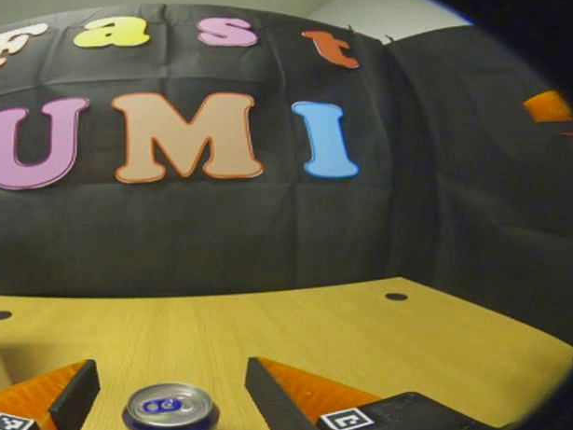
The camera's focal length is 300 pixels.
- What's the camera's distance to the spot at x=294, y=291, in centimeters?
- Roughly 70.6 centimeters.
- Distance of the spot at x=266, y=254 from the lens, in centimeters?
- It's roughly 70.1 centimeters from the lens.
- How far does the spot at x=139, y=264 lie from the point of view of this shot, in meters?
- 0.594 meters or so.
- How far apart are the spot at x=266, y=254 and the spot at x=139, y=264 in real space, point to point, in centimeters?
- Just about 30.4 centimeters.
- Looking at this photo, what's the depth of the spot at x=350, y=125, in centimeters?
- The depth is 75.6 centimeters.
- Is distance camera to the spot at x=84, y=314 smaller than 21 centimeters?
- no
